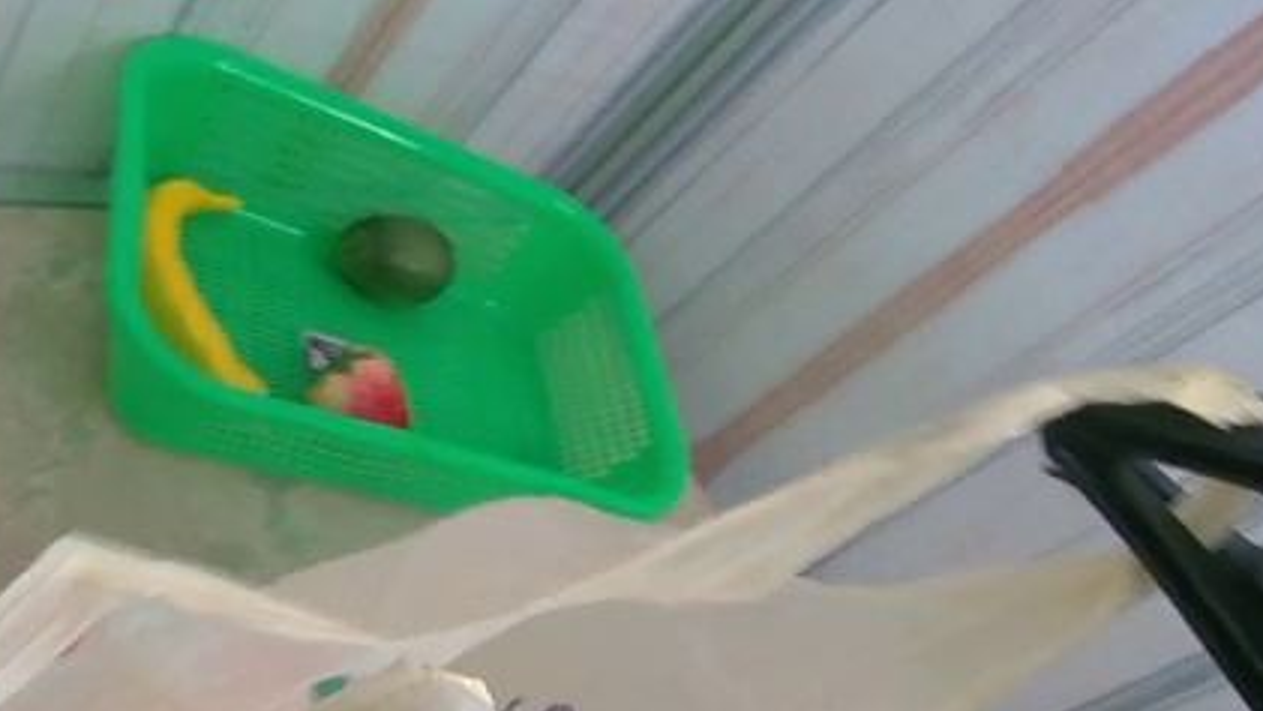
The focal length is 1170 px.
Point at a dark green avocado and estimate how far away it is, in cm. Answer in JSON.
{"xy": [397, 256], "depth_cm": 75.6}
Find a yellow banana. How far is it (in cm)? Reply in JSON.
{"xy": [187, 280], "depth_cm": 65.9}
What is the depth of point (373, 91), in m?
0.804
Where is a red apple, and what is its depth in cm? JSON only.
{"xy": [367, 382], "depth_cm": 66.8}
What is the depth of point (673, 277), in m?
0.983
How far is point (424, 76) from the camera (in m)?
0.817
